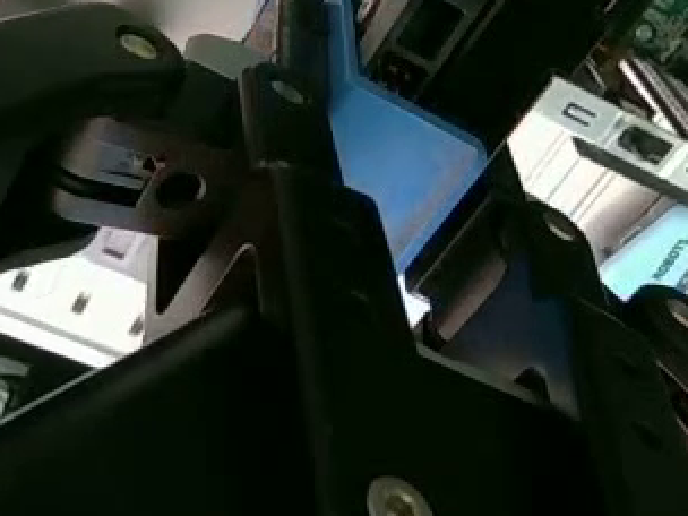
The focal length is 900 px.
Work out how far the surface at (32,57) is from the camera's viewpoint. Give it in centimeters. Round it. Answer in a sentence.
The distance from the camera to the surface at (32,57) is 9 cm.
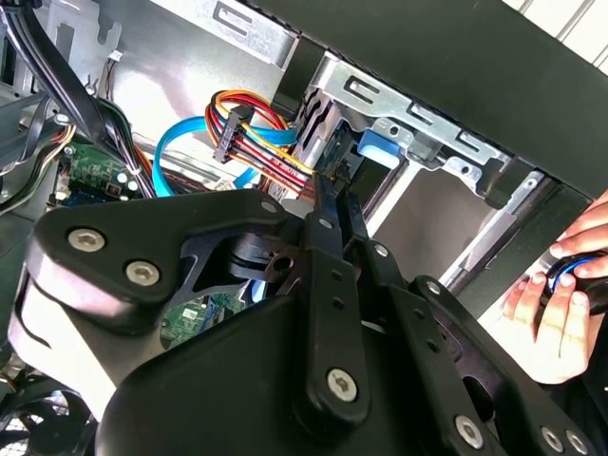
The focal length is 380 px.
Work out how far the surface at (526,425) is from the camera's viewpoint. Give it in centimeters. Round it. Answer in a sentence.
The distance from the camera to the surface at (526,425) is 8 cm.
